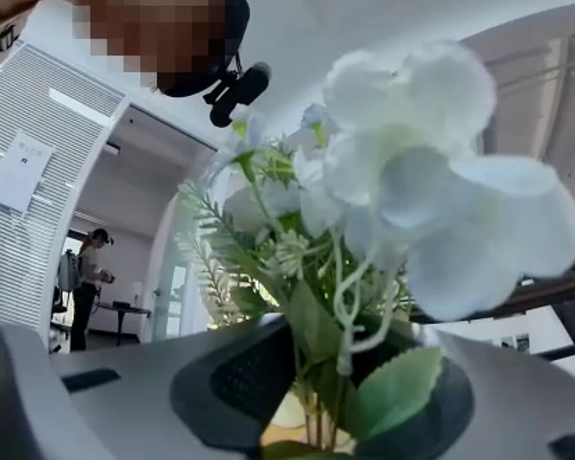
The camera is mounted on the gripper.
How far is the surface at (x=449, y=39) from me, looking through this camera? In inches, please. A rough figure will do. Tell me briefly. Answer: Approximately 23 inches.
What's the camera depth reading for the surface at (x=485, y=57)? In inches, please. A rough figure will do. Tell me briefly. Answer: Its depth is about 21 inches.
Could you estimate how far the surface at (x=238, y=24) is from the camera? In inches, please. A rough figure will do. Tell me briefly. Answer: It's roughly 6 inches from the lens.
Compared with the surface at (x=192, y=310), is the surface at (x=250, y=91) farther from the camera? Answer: no
